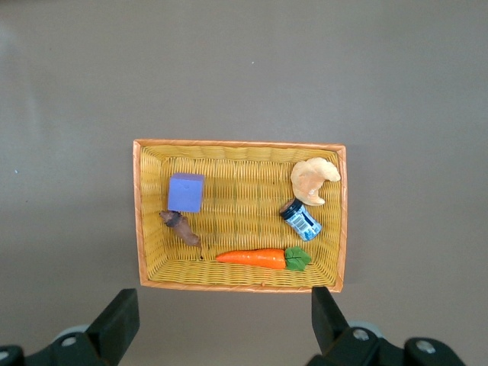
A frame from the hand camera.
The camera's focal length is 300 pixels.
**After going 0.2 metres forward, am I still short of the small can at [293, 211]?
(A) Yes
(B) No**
(A)

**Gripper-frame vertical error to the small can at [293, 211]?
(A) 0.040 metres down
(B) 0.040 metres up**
(A)

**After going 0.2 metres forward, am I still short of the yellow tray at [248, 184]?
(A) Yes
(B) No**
(A)

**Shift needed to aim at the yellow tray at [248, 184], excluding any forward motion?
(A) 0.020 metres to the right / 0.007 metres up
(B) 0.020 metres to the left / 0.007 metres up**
(A)

